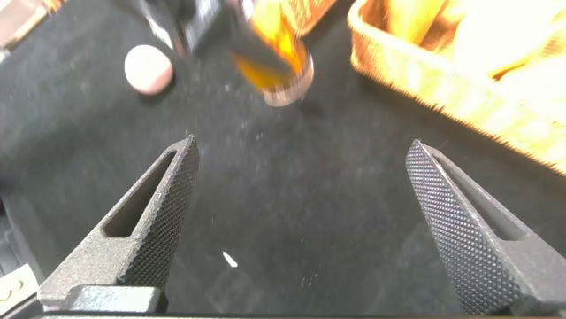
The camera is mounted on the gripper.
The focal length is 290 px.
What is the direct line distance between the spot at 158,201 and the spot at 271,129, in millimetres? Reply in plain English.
Around 278 mm.
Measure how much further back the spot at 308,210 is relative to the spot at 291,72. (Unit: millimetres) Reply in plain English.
56 mm, approximately.
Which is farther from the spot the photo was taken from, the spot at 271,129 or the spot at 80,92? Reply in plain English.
The spot at 80,92 sits farther back.
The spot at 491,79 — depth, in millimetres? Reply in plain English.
282 mm or so.
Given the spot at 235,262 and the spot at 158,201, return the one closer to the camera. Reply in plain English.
Closer: the spot at 158,201
